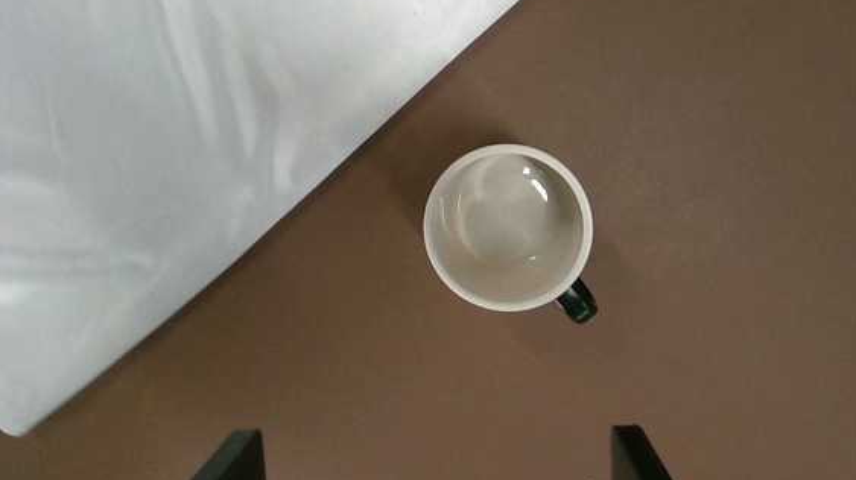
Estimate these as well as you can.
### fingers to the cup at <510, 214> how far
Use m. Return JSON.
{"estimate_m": 0.259}

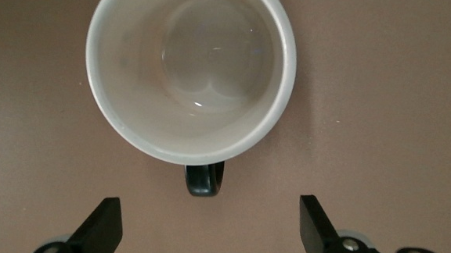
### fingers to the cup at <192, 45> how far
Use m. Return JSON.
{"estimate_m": 0.110}

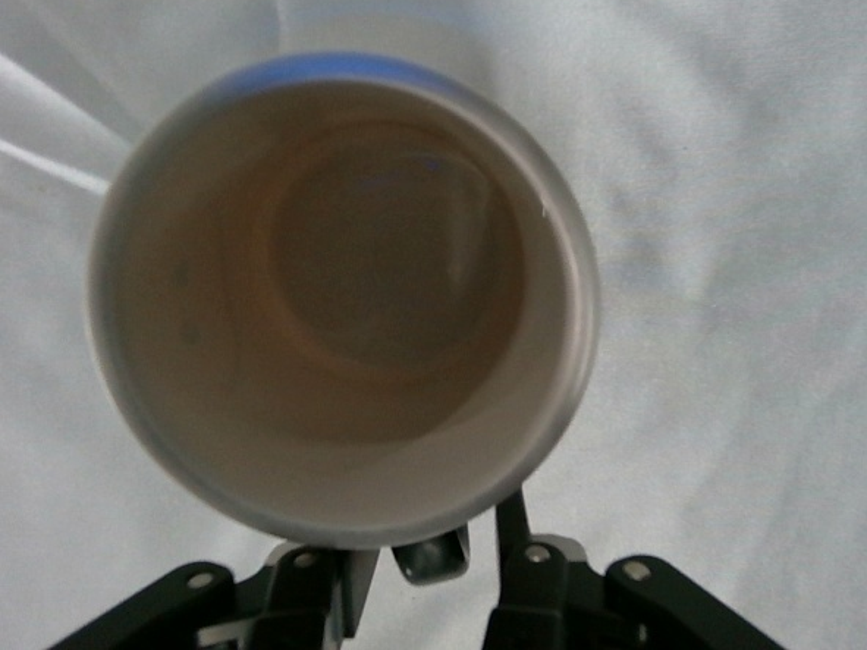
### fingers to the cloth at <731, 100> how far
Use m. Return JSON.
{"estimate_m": 0.151}

